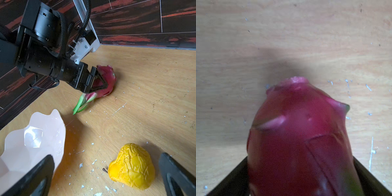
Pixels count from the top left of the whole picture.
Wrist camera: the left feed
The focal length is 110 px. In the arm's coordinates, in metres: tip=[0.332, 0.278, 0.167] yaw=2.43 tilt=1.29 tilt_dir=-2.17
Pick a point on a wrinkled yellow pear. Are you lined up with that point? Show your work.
Wrinkled yellow pear: at (132, 166)
Where the gripper would land, going straight down: (133, 186)
Gap right in the image ≈ 0.004 m
Gap up in the image ≈ 0.022 m
Image right, in the arm's axes = (cos(yaw), sin(yaw)) = (cos(2.43), sin(2.43)) = (-0.757, 0.653)
Image up, in the arm's axes = (-sin(yaw), cos(yaw)) = (-0.653, -0.757)
Move = gap right * image right + gap up * image up = 0.004 * (-0.757, 0.653) + 0.022 * (-0.653, -0.757) = (-0.017, -0.014) m
New position = tip + move = (0.332, 0.278) + (-0.017, -0.014) = (0.315, 0.264) m
Distance to move = sqrt((-0.017)^2 + (-0.014)^2) = 0.022 m
Lined up (within 0.02 m)? 0.022 >= 0.02, so no
